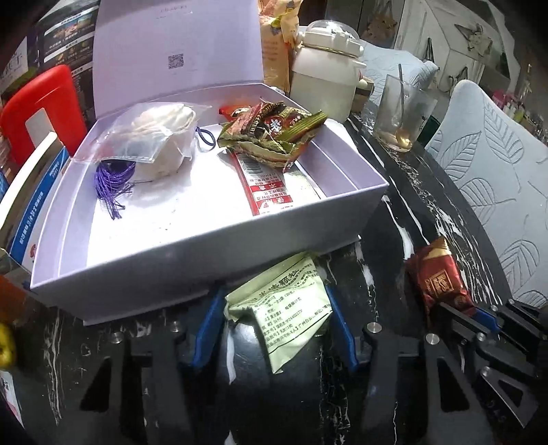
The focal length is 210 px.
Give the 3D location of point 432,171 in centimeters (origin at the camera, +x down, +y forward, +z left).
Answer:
(-9.8, 25.8, -25.8)

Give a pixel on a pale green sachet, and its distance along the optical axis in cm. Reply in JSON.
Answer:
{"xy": [284, 308], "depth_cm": 9.7}

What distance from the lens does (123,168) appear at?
16.3 cm

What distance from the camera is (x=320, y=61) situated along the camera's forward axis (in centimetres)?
19.1

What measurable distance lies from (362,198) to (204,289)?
104 mm

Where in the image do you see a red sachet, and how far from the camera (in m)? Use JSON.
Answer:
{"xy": [270, 185], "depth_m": 0.165}

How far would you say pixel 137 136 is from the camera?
0.115 meters

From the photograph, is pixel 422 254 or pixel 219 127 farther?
pixel 219 127

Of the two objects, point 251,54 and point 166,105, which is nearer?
point 166,105

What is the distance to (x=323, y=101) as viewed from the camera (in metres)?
0.236

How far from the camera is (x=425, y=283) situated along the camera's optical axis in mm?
124

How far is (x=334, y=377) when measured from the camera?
9.7 centimetres

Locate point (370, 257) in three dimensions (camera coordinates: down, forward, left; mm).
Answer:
(20, 149, -75)

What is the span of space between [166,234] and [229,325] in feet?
0.260

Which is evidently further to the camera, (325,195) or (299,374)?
(325,195)

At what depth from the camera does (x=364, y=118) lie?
33.5 centimetres

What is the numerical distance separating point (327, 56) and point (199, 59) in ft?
0.510

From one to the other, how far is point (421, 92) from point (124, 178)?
1.201 feet

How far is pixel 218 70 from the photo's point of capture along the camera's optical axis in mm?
194

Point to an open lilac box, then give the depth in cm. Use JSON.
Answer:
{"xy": [212, 246], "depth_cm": 8.8}
